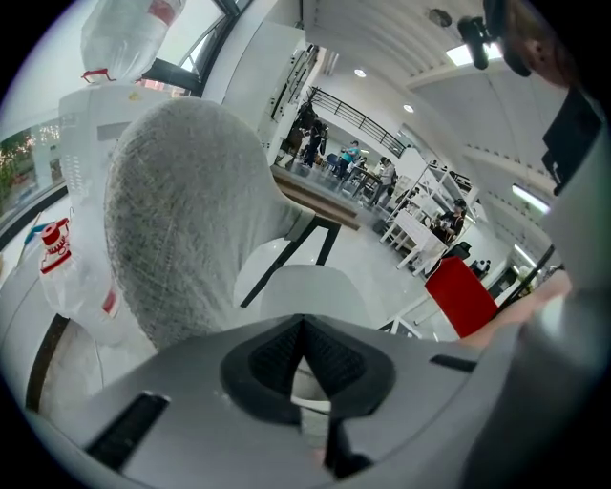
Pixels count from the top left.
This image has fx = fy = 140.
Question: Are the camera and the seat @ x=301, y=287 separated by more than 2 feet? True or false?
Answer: false

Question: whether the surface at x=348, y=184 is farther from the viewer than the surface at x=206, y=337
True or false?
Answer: true

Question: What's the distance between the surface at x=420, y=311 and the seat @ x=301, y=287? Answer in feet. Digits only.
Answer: 6.4

